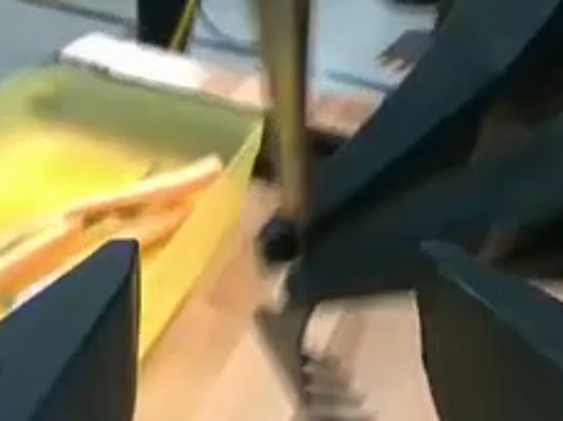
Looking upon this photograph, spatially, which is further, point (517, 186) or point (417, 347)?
point (417, 347)

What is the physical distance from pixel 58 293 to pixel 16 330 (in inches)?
0.40

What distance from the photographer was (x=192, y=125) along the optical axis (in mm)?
576

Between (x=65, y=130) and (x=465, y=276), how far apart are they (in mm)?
550

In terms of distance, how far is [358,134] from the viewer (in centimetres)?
15.0

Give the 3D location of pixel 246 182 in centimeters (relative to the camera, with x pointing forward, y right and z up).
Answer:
(55.1, -2.5, 2.0)

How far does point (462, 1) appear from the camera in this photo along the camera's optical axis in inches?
6.10

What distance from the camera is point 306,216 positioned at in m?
0.14

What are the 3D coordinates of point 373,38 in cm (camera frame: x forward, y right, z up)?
(311.7, 35.0, 67.2)

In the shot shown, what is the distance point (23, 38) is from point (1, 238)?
2.71 m

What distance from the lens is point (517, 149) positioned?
0.470ft

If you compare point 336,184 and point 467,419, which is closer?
point 467,419

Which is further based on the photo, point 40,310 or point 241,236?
point 241,236

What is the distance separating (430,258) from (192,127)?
486 mm

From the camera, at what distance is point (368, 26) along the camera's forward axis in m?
3.20

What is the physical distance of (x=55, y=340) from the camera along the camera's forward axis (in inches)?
2.93

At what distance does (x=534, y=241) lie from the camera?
5.97 inches
